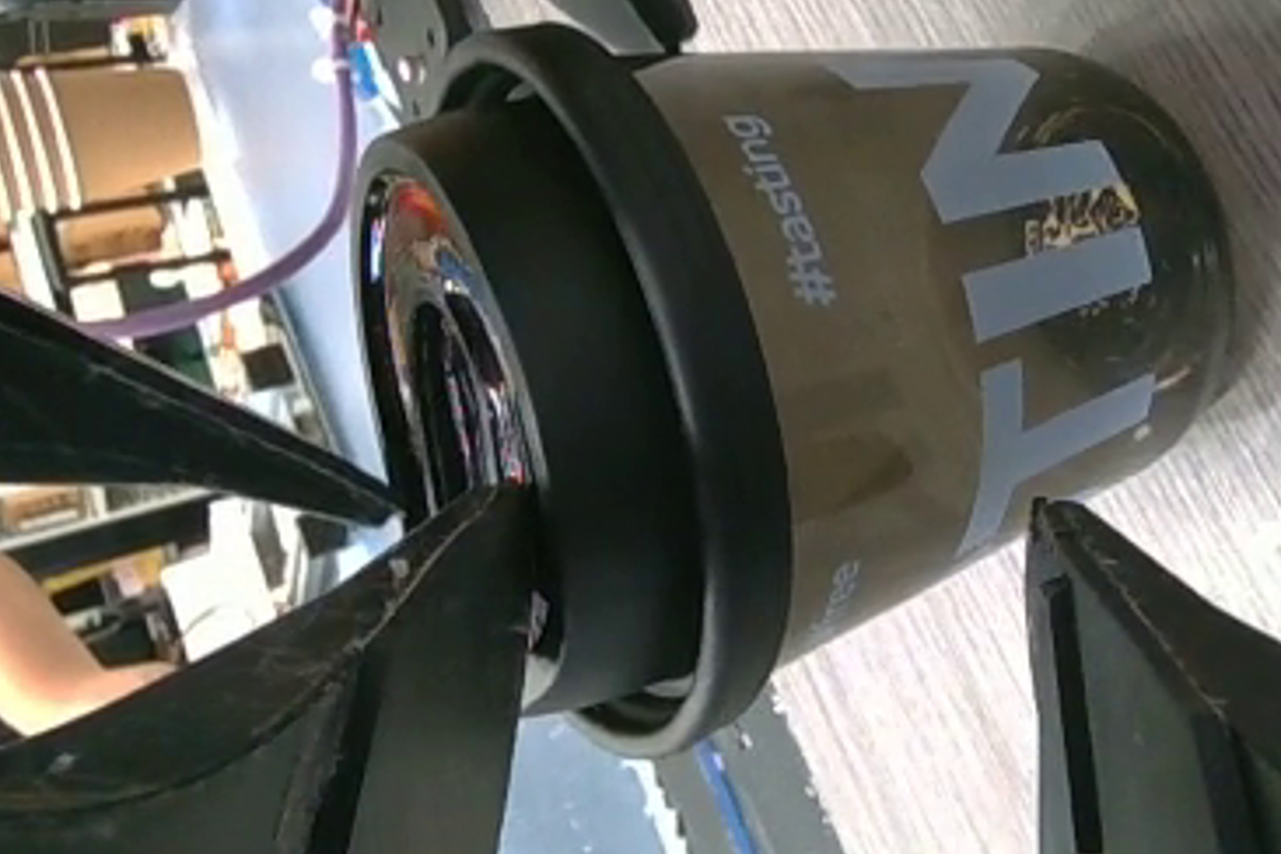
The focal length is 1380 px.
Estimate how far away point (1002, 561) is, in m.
0.259
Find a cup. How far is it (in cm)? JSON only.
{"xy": [785, 320], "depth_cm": 13.7}
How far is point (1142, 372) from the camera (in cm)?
17.4
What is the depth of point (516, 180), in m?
0.140
